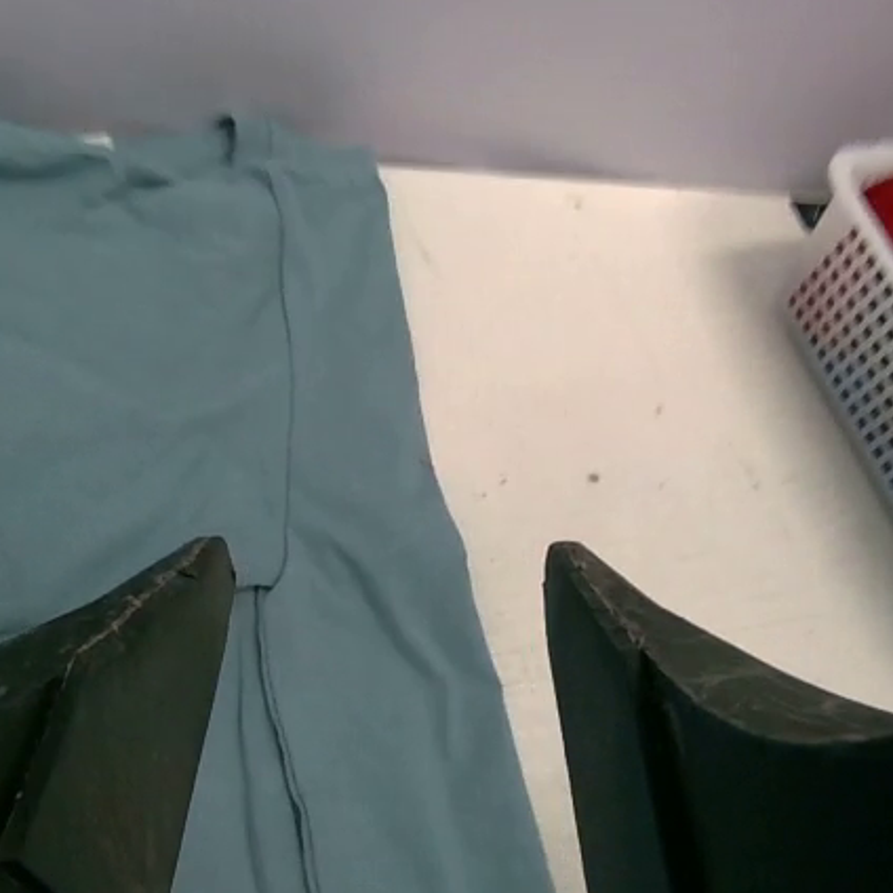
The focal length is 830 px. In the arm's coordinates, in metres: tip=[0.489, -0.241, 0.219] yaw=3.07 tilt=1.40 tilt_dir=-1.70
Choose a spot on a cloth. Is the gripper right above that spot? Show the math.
Cloth: at (127, 350)
Where the gripper would land: (216, 750)
Gap right in the image ≈ -0.061 m
Gap up in the image ≈ 0.171 m
Image right, in the arm's axes = (cos(yaw), sin(yaw)) = (cos(3.07), sin(3.07)) = (-0.997, 0.072)
Image up, in the arm's axes = (-sin(yaw), cos(yaw)) = (-0.072, -0.997)
Move = gap right × image right + gap up × image up = -0.061 × (-0.997, 0.072) + 0.171 × (-0.072, -0.997) = (0.049, -0.175) m
Target = tip + move = (0.489, -0.241) + (0.049, -0.175) = (0.538, -0.416) m
Distance to move = √(0.049² + (-0.175)²) = 0.182 m
Lined up (within 0.02 m)? 0.182 ≥ 0.02, so no
